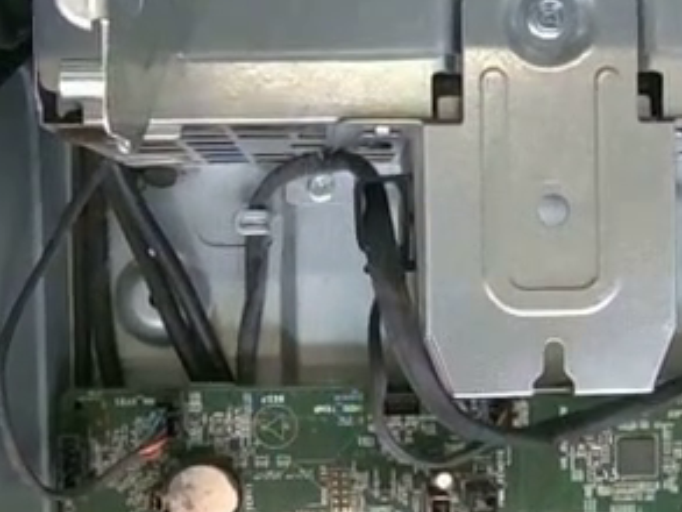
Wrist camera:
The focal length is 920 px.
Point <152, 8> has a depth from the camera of 151mm.
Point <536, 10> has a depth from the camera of 177mm.
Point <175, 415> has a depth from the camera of 258mm.
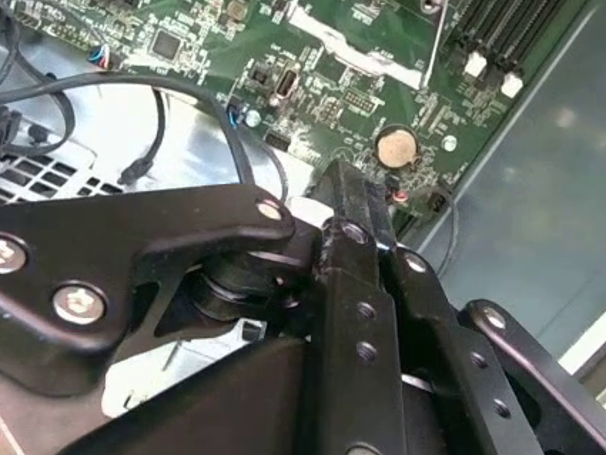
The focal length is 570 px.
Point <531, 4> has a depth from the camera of 257mm.
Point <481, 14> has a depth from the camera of 260mm.
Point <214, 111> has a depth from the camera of 261mm.
